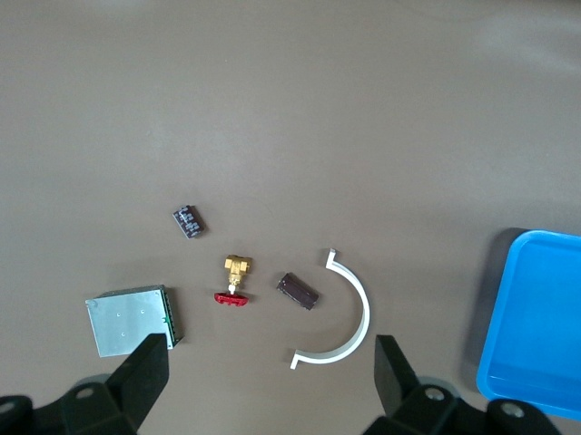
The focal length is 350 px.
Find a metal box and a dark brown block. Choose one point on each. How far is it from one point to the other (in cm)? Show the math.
Metal box: at (134, 317), depth ≈ 55.2 cm
Dark brown block: at (299, 290), depth ≈ 53.4 cm
Offset across the image ≈ 26.3 cm
Depth offset = 55.2 − 53.4 = 1.8 cm
Distance = √(offset across the image² + depth offset²) = √(26.3² + 1.8²) = 26.4 cm
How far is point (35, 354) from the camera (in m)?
0.62
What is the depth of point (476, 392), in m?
0.55
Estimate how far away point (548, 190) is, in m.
0.50
